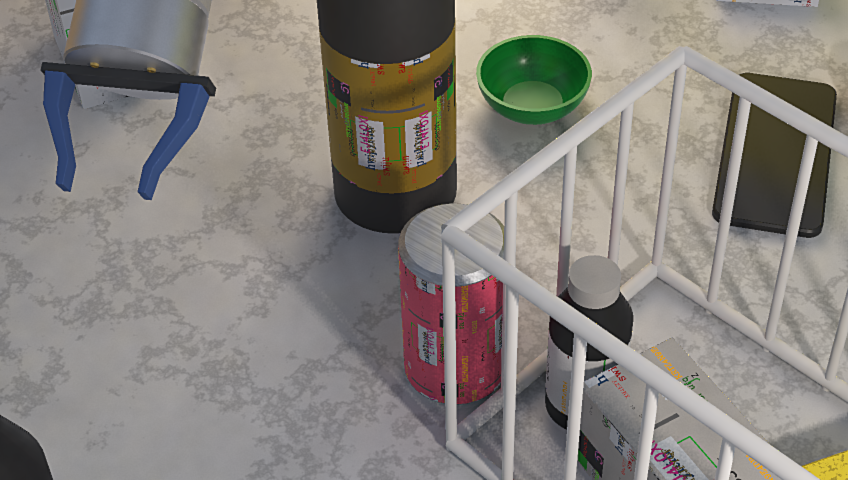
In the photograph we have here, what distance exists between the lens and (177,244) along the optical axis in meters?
1.104

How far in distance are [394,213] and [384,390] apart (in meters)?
0.139

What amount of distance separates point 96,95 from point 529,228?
347 millimetres

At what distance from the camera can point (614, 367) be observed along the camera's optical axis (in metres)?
0.930

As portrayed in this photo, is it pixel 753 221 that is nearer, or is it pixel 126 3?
pixel 126 3

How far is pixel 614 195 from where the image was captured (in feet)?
3.174

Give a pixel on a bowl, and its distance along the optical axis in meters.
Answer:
[533, 78], 1.206 meters

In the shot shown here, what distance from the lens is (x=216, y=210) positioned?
112.5 cm

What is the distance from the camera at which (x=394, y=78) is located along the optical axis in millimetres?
1002

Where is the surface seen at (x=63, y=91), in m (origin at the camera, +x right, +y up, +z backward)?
(-0.206, 0.085, -0.906)

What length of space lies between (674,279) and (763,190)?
11.0 centimetres

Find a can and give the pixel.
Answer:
(470, 308)

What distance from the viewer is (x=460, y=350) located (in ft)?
3.147

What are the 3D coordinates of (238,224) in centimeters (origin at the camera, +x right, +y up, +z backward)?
(-13.0, 1.1, -111.6)

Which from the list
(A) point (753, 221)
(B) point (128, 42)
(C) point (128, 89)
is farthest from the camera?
(A) point (753, 221)

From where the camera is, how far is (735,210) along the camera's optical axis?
1.102 metres

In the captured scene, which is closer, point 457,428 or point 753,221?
point 457,428

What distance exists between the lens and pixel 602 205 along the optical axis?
3.675 feet

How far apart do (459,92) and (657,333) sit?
27.0 cm
